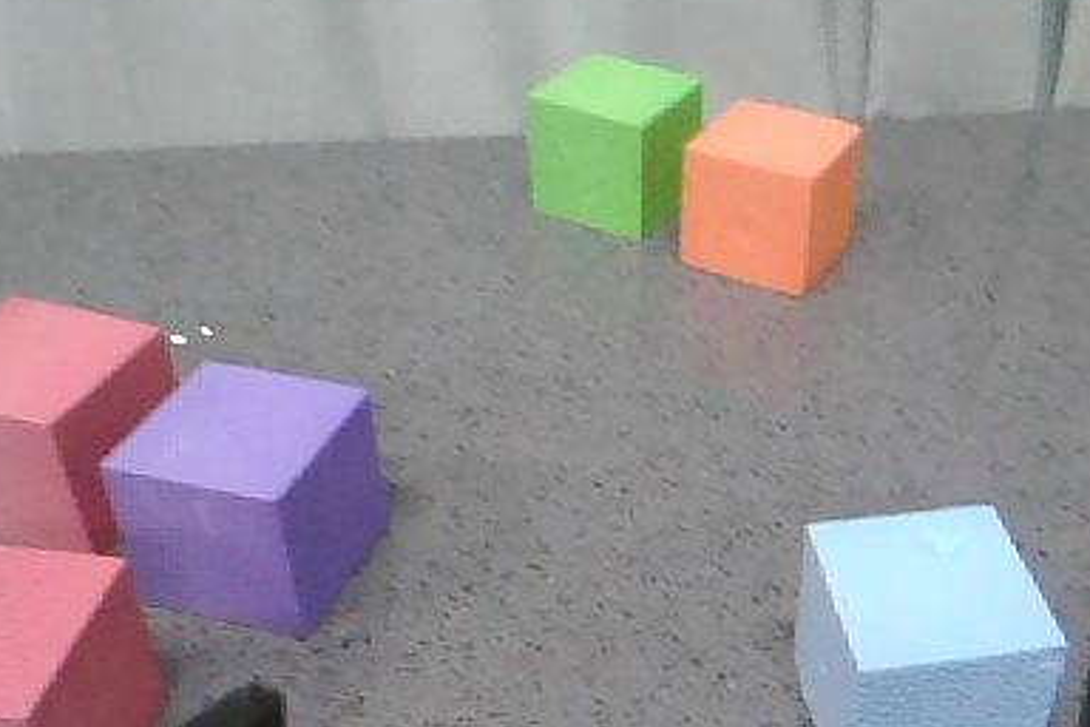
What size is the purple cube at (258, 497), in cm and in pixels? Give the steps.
Real size ~ 9.4 cm
Endpoints: (102, 466), (383, 522)
Size in pixels = sqrt((383 - 102)**2 + (522 - 466)**2) = 287 px
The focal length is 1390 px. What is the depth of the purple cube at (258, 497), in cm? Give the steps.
Distance = focal length * real size / size in pixels = 1390 * 9.4 / 287 = 45.5 cm
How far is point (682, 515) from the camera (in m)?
0.509
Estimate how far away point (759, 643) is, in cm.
46.0
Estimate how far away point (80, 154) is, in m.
0.714
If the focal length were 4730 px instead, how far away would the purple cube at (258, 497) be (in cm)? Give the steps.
Distance = focal length * real size / size in pixels = 4730 * 9.4 / 287 = 154.9 cm
